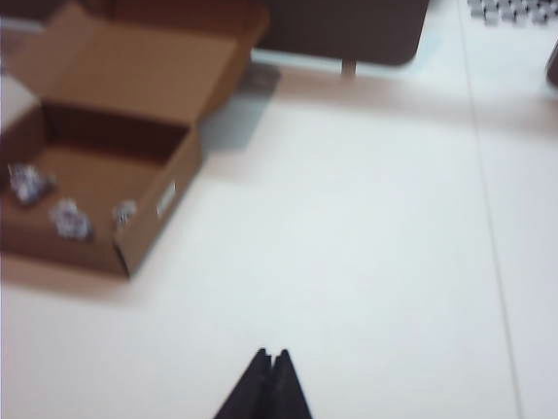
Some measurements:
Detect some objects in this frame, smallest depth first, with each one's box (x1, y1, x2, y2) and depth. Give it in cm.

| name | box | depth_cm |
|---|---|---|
| crumpled silver wrapped item | [50, 199, 93, 241] | 45.2 |
| crumpled silver wrapped item | [113, 200, 137, 228] | 46.4 |
| crumpled silver wrapped item | [8, 163, 55, 206] | 48.7 |

